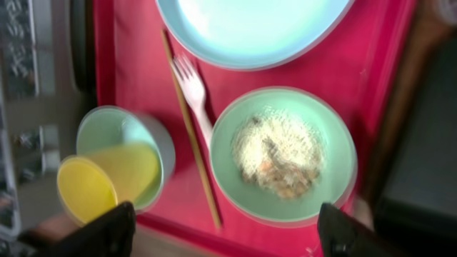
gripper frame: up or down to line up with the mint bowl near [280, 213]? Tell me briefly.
Move the gripper down.
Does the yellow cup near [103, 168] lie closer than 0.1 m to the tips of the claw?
no
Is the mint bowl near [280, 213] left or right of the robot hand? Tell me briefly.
Right, as far as I can tell.
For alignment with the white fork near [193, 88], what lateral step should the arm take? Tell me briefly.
That's 0.037 m to the left.
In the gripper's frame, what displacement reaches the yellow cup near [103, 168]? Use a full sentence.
Move 0.115 m to the left, 0.053 m down and 0.108 m forward.
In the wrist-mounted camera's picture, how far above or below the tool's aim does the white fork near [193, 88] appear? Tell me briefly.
Jog 0.007 m up.
